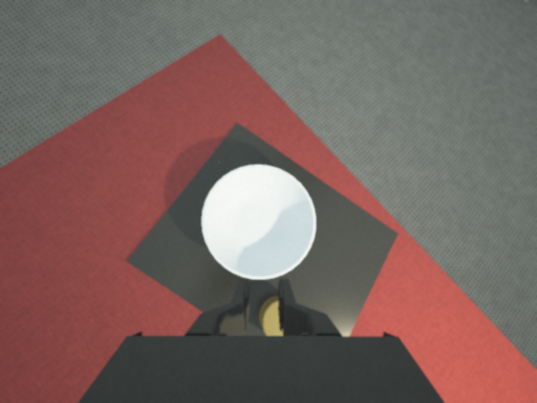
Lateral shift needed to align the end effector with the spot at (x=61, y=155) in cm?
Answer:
28.4cm left
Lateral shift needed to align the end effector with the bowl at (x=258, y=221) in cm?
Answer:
0.9cm left
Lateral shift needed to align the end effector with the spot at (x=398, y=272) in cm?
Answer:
21.3cm right
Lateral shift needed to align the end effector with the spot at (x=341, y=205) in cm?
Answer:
12.4cm right
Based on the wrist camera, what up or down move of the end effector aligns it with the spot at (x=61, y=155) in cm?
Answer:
8.0cm up
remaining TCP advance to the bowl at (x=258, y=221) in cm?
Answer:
21.3cm
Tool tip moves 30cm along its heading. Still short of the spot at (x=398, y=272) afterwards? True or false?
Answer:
false
